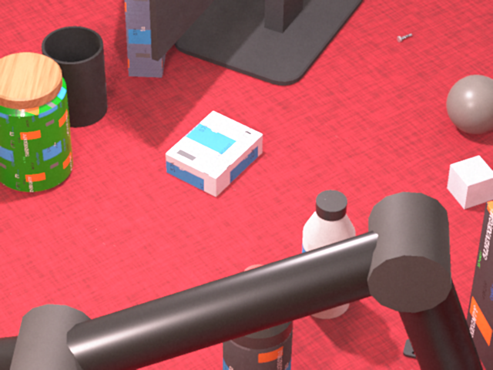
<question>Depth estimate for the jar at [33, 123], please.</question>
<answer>5.1 feet</answer>
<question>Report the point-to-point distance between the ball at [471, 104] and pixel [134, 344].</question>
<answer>2.3 feet</answer>
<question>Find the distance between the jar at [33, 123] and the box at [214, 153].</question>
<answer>0.7 feet</answer>
